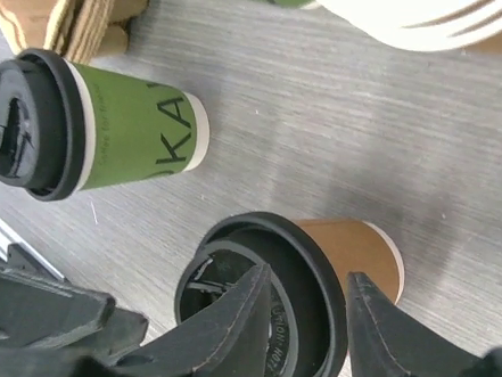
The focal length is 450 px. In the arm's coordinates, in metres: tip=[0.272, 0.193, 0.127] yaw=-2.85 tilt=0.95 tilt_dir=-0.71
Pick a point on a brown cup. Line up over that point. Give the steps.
Brown cup: pixel (354, 245)
Where the gripper would land: (436, 241)
Error right in the picture ≈ -0.022 m
Error up in the picture ≈ 0.001 m
Picture right, in the arm's axes = (cos(yaw), sin(yaw)) = (cos(-2.85), sin(-2.85)) = (-0.958, -0.287)
Picture up, in the arm's axes = (-sin(yaw), cos(yaw)) = (0.287, -0.958)
Move = error right × picture right + error up × picture up = -0.022 × (-0.958, -0.287) + 0.001 × (0.287, -0.958) = (0.021, 0.005) m
Goal = tip + move = (0.272, 0.193) + (0.021, 0.005) = (0.293, 0.198) m
Length of the move = √(0.021² + 0.005²) = 0.022 m
Lined up already (within 0.02 m)? 0.022 ≥ 0.02, so no
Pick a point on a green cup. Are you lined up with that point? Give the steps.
Green cup: pixel (74, 128)
Where the gripper would land: (436, 241)
Error right in the picture ≈ -0.161 m
Error up in the picture ≈ 0.060 m
Picture right, in the arm's axes = (cos(yaw), sin(yaw)) = (cos(-2.85), sin(-2.85)) = (-0.958, -0.287)
Picture up, in the arm's axes = (-sin(yaw), cos(yaw)) = (0.287, -0.958)
Move = error right × picture right + error up × picture up = -0.161 × (-0.958, -0.287) + 0.060 × (0.287, -0.958) = (0.171, -0.011) m
Goal = tip + move = (0.272, 0.193) + (0.171, -0.011) = (0.443, 0.182) m
Length of the move = √(0.171² + (-0.011)²) = 0.171 m
Lined up (within 0.02 m)? 0.171 ≥ 0.02, so no
